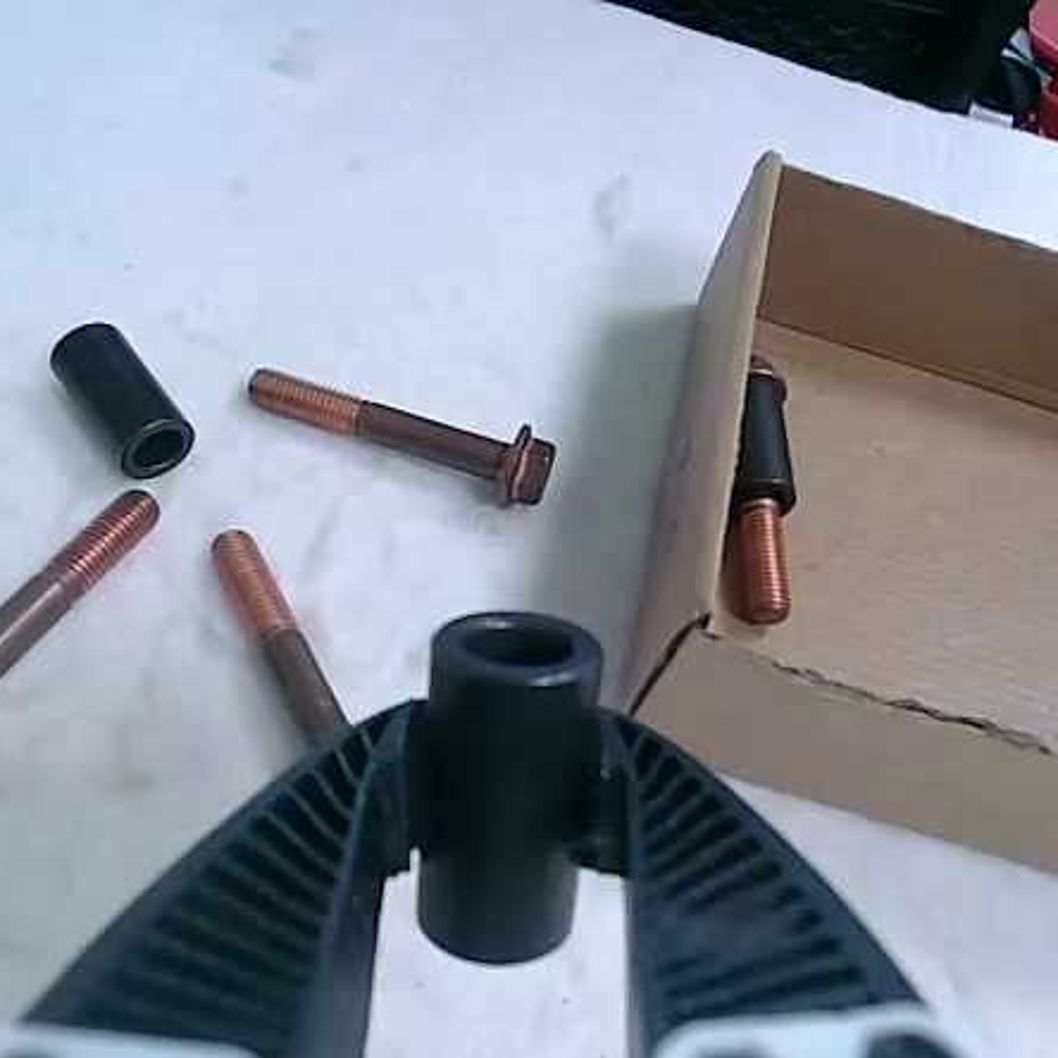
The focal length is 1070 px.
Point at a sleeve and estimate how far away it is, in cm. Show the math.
Pixel: (506, 835)
Edge pixels: (508, 613), (508, 963)
Span in the image = 963 - 613 = 350 px
True span: about 4.2 cm
Distance from the camera = focal length * true span / span in the image = 1070 * 4.2 / 350 = 12.8 cm
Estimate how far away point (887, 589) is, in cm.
27.0
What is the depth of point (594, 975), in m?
0.202
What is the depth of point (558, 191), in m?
0.336
